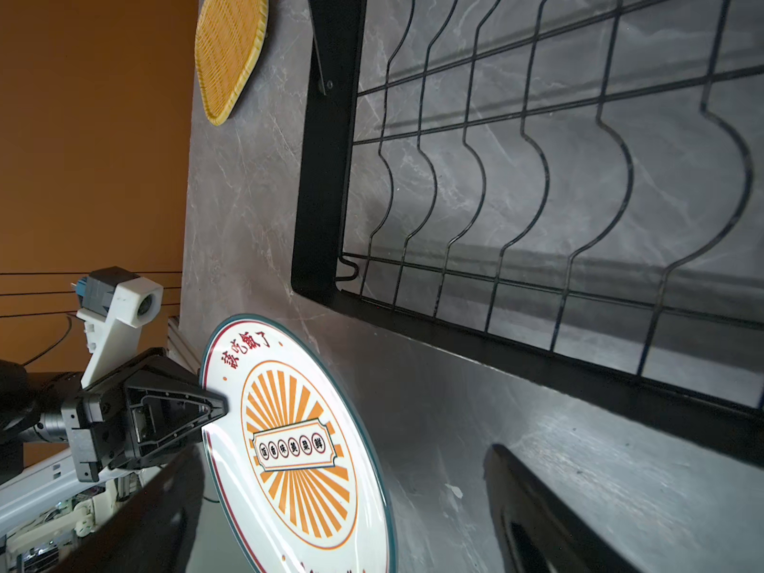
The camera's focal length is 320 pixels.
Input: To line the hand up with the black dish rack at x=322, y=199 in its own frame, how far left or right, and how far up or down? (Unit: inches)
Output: The gripper should go 0.6 in left and 0.8 in up.
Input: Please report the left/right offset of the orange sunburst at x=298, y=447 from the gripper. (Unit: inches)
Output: It comes to 1.1 in left.
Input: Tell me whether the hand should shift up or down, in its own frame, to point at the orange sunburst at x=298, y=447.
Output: It's down.
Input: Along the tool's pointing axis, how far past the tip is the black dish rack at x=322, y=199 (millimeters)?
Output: Close to 210 mm.
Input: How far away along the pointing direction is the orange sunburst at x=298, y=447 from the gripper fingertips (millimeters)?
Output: Around 86 mm forward.
